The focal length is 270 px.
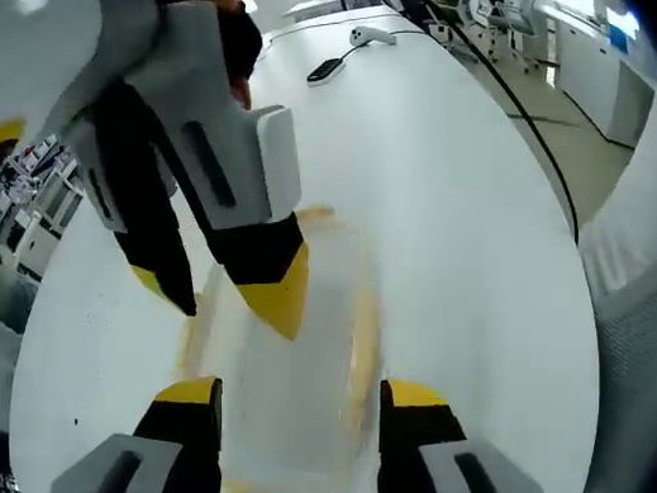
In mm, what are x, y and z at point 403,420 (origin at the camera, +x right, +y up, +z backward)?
(27, -58, -74)

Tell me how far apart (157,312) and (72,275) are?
1.288ft

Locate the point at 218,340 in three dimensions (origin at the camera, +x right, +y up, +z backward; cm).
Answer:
(-9.9, -8.5, -21.8)

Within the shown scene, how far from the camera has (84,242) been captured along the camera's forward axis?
444 mm

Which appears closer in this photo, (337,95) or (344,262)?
(344,262)

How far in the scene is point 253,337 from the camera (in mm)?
211

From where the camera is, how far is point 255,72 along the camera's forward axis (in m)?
0.651

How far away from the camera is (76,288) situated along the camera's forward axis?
35.4 cm

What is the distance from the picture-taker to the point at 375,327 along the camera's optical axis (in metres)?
0.191

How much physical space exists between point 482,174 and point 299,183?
0.785 ft

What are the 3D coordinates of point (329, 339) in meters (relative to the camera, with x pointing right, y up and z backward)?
(0.002, -0.070, -0.195)

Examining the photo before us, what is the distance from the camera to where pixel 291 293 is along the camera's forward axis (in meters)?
0.094

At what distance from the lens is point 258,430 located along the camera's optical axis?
0.542 feet

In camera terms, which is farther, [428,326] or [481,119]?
[481,119]

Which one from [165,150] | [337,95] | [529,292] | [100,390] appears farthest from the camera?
[337,95]

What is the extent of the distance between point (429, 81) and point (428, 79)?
0.012 m

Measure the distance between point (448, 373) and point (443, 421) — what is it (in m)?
0.100

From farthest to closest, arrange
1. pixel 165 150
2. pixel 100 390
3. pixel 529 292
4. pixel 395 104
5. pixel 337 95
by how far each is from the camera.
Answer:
pixel 337 95 → pixel 395 104 → pixel 100 390 → pixel 529 292 → pixel 165 150

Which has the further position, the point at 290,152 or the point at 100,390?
the point at 100,390

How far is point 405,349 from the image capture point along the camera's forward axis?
6.91 inches

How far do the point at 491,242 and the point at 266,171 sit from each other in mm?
205

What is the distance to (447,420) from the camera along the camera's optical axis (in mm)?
71

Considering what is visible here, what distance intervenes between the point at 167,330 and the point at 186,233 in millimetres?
130
